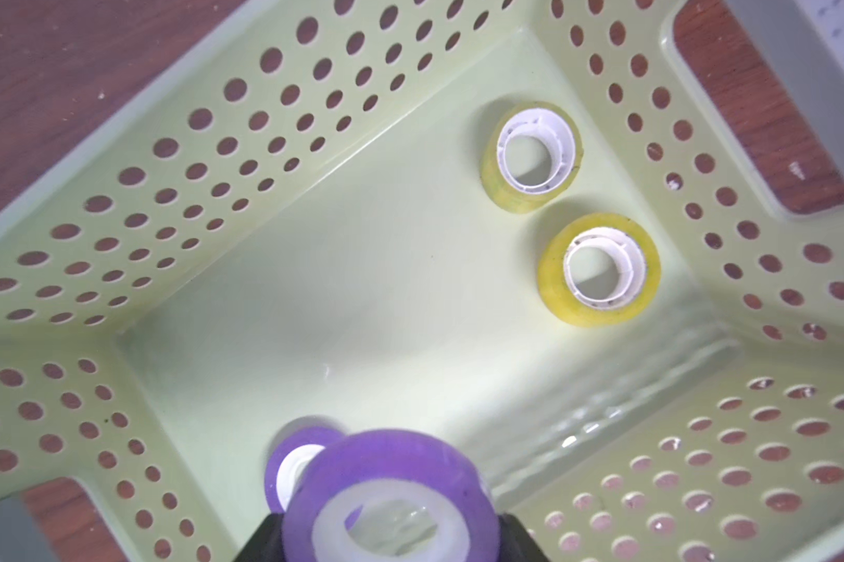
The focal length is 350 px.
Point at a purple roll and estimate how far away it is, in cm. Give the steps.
Pixel: (381, 466)
Edges: (284, 519), (496, 519)
Apparent size = 496 - 284 = 212 px
True size ≈ 4.8 cm
Distance = focal length · true size / apparent size = 350 · 4.8 / 212 = 7.9 cm
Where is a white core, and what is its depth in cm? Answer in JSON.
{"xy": [604, 238], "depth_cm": 16.9}
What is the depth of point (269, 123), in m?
0.14
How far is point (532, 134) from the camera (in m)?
0.18
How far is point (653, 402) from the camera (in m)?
0.18
